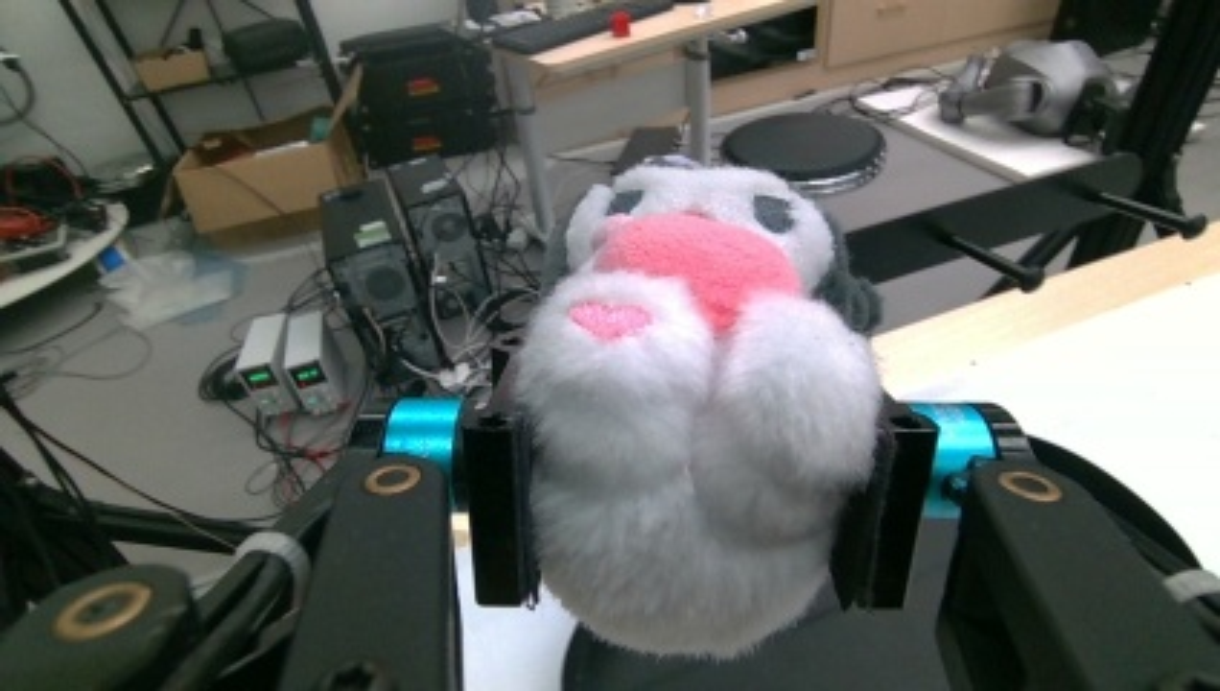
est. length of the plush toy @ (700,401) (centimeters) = 7.5
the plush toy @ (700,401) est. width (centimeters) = 4.6
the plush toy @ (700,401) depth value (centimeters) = 7.3
